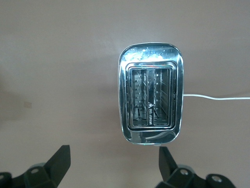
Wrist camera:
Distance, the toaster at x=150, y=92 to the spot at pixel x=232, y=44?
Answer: 0.367 m
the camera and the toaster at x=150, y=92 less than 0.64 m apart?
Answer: yes
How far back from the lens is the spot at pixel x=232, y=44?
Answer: 0.503 m
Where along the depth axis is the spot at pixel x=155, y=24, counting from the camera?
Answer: 0.500 m
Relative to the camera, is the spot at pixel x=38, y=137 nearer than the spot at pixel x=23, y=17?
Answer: no
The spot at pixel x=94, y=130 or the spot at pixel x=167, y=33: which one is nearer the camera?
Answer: the spot at pixel x=167, y=33
